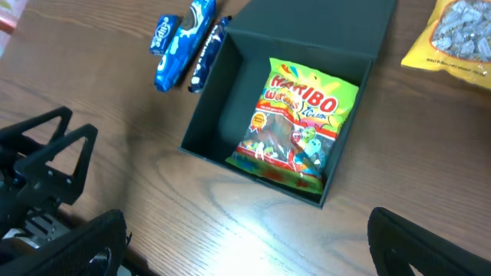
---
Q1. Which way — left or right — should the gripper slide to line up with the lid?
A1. right

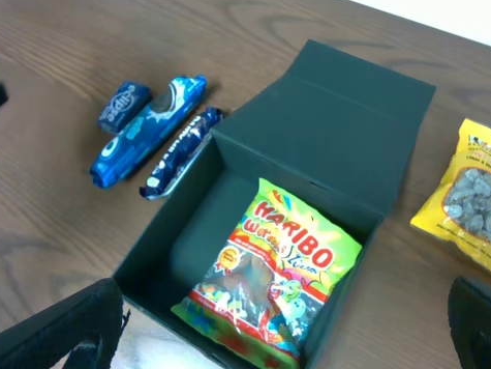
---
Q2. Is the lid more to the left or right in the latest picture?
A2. right

